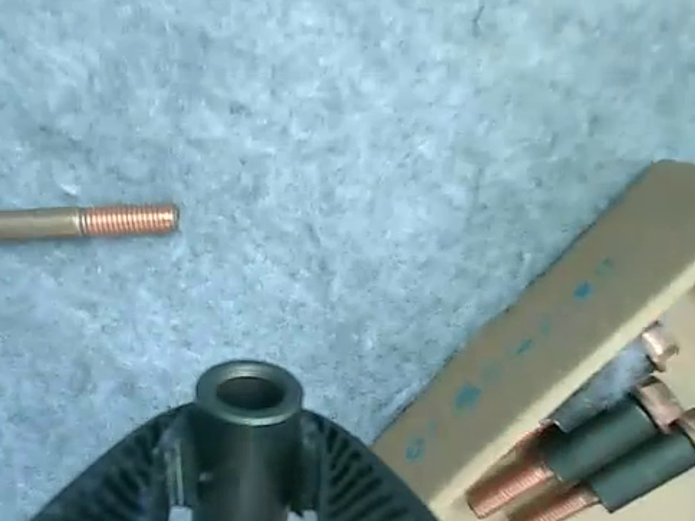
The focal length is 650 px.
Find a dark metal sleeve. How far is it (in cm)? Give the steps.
Pixel: (576, 454)
Endpoints: (546, 463), (650, 418)
Apparent size = √((650 − 546)² + (463 − 418)²) = 113 px
Actual size ≈ 3.5 cm
Depth = focal length × actual size / apparent size = 650 × 3.5 / 113 = 20.1 cm
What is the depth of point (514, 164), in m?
0.198
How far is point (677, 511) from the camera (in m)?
0.237
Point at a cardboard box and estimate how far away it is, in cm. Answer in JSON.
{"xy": [646, 264], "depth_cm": 16.9}
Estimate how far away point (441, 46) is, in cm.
18.7
